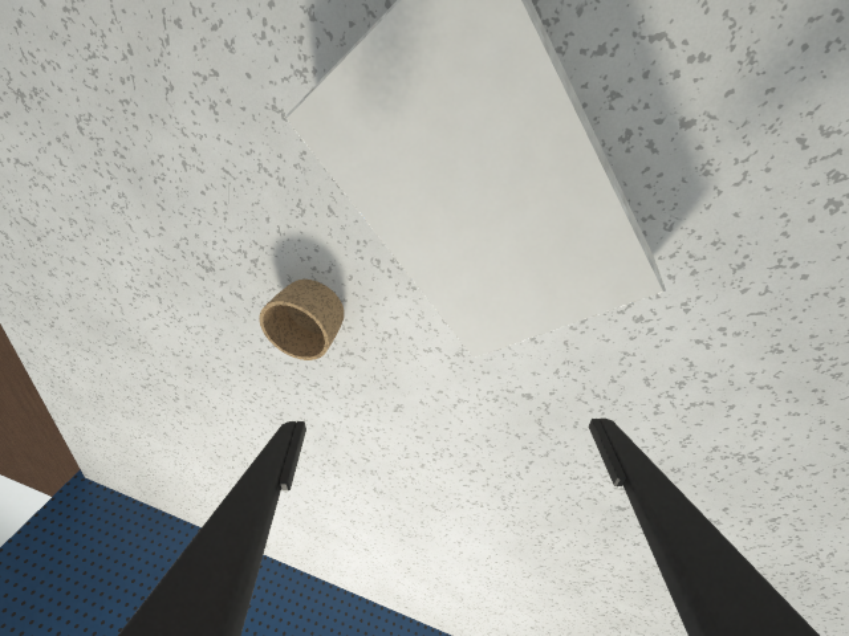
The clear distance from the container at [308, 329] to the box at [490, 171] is 55 millimetres.
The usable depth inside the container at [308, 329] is 18 millimetres.
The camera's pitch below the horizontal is 49°.
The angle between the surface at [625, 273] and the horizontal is 0°.
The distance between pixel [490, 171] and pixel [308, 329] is 137 millimetres.
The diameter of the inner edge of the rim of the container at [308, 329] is 33 millimetres.
